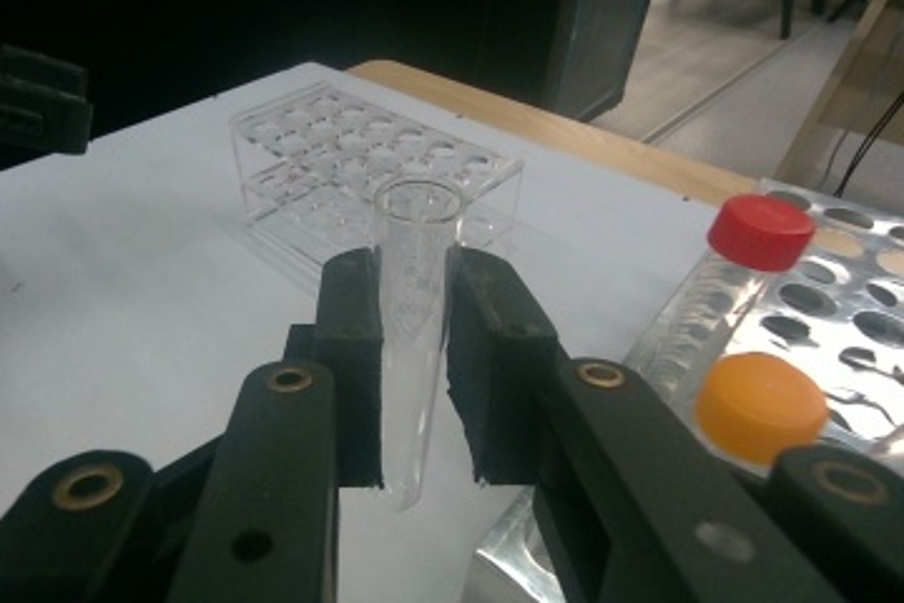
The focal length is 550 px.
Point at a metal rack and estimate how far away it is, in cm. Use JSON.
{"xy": [847, 302], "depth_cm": 20.0}
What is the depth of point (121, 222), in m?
0.374
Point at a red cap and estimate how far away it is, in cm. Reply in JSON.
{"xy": [762, 232], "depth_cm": 13.1}
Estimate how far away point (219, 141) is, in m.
0.459
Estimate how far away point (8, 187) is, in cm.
40.8
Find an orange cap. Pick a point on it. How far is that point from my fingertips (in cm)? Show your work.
Where the fingertips would meet: at (416, 333), depth ≈ 11.2 cm
Orange cap: at (757, 403), depth ≈ 10.3 cm
Ahead = object depth − fingertip depth = 10.3 − 11.2 = -0.9 cm
Right of the fingertips ≈ 6.4 cm
Down from the fingertips ≈ 1.3 cm
Distance = √(ahead² + right² + down²) = √((-0.9)² + 6.4² + 1.3²) = 6.6 cm
